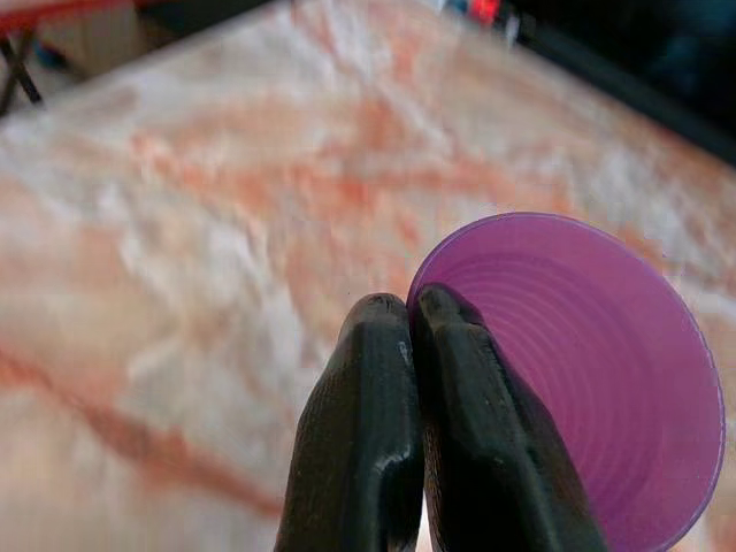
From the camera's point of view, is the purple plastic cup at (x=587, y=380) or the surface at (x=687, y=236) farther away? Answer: The surface at (x=687, y=236)
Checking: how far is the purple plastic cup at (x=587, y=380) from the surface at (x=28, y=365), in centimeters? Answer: 23.2 centimeters
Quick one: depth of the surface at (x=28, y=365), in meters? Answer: 0.211 meters
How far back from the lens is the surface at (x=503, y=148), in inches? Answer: 19.8 inches
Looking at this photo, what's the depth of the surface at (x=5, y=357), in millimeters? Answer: 210 millimeters
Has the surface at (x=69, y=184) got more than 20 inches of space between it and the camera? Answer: No
